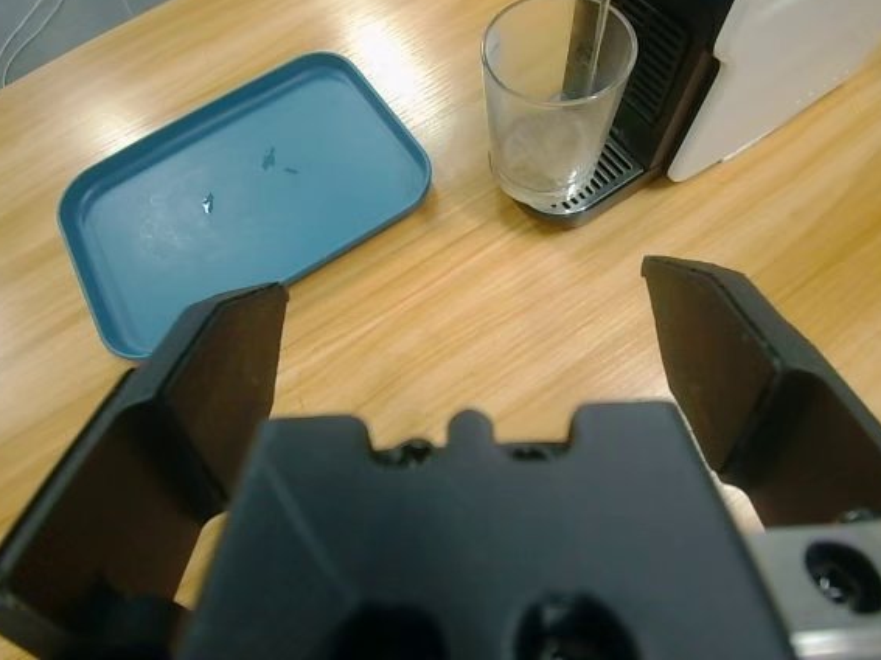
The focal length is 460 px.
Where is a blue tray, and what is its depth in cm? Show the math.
Location: (275, 177)
Edge pixels: (80, 280), (394, 117)
Apparent size = √((394 - 80)² + (280 - 117)²) = 354 px
Physical size ≈ 24.0 cm
Depth = focal length × physical size / apparent size = 460 × 24.0 / 354 = 31.2 cm
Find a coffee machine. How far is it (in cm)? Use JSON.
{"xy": [766, 8], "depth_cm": 18.9}
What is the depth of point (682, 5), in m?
0.202
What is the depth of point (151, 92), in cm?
37.4
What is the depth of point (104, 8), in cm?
158.3
